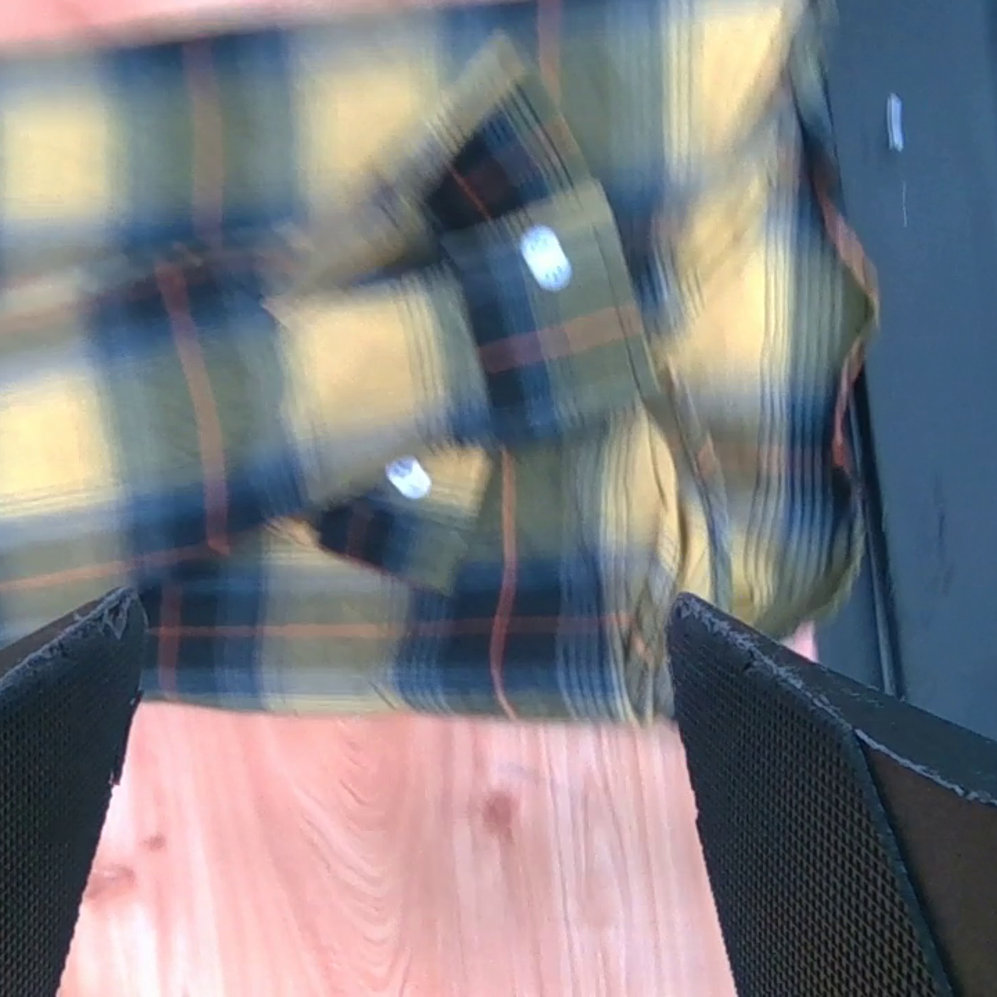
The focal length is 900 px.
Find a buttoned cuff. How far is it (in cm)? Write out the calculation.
Pixel: (544, 261)
Edges: (504, 216), (565, 432)
Apparent size = √((565 - 504)² + (432 - 216)²) = 224 px
Physical size ≈ 7.9 cm
Distance = focal length · physical size / apparent size = 900 · 7.9 / 224 = 31.7 cm
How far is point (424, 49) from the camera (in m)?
0.335
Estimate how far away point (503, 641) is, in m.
0.323
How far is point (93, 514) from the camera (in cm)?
33.7
